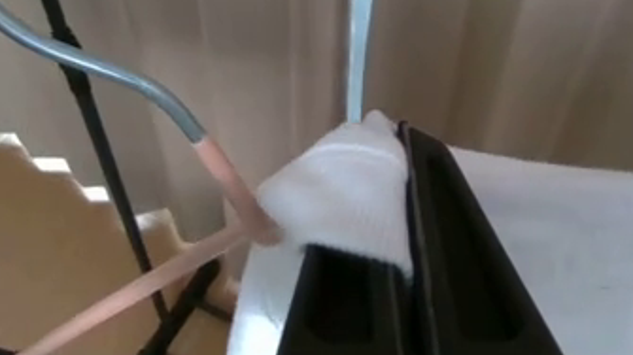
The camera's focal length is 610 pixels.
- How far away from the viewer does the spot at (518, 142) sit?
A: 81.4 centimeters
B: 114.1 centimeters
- A: 81.4 centimeters
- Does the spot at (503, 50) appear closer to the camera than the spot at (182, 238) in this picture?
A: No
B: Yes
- B: Yes
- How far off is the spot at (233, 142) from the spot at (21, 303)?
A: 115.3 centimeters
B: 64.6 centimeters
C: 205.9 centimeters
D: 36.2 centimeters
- B: 64.6 centimeters
